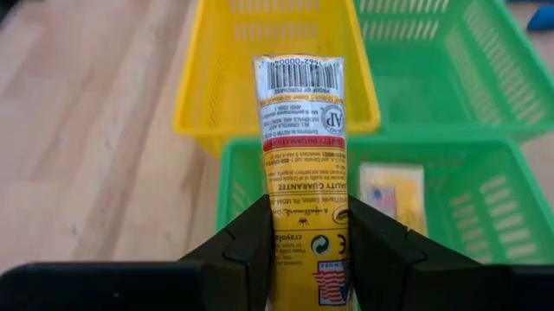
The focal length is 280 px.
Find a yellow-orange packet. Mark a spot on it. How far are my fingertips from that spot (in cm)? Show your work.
Where the fingertips would meet: at (302, 206), depth ≈ 10.9 cm
Yellow-orange packet: at (304, 180), depth ≈ 8.6 cm
Ahead = object depth − fingertip depth = 8.6 − 10.9 = -2.3 cm
Right of the fingertips ≈ -0.2 cm
Down from the fingertips ≈ -1.2 cm
Distance = √(ahead² + right² + down²) = √((-2.3)² + (-0.2)² + (-1.2)²) = 2.6 cm
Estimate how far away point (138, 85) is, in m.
0.24
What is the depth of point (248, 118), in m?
0.22
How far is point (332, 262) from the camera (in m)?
0.08
